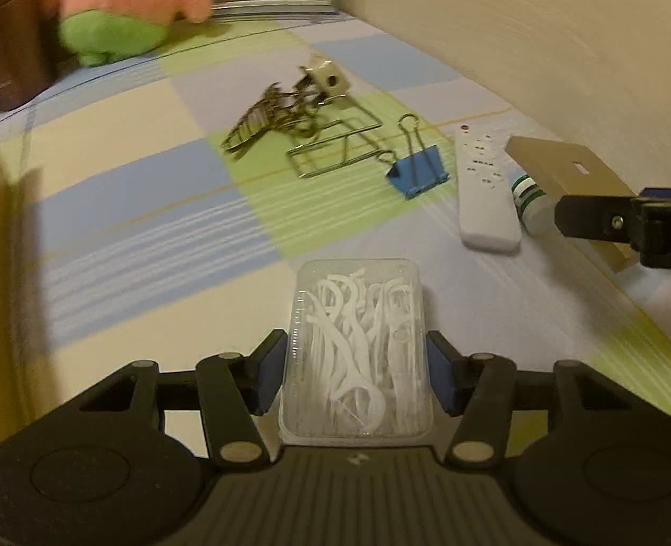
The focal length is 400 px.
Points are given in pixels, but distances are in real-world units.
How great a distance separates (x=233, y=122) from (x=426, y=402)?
10.69 inches

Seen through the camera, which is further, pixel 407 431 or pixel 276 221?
pixel 276 221

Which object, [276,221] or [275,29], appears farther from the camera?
[275,29]

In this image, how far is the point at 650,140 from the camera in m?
0.245

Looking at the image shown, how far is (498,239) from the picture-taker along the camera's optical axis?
8.50 inches

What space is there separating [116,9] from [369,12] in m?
0.343

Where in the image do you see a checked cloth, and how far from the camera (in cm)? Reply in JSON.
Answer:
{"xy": [166, 202], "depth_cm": 24.8}

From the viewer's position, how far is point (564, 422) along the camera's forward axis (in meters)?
0.064

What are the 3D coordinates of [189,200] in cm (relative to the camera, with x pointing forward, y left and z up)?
(25.0, 9.8, 4.7)

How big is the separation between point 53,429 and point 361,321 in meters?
0.116

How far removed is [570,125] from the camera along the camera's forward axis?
313 millimetres

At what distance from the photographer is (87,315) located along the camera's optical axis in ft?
0.630

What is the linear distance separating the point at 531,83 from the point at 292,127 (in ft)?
0.794

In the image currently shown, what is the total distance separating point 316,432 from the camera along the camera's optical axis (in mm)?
127

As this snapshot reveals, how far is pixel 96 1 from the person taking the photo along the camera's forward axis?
1.023ft

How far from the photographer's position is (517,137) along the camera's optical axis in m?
0.181

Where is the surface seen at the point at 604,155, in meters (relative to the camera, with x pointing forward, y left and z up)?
(0.294, -0.248, 0.105)

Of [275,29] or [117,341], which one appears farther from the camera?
[275,29]
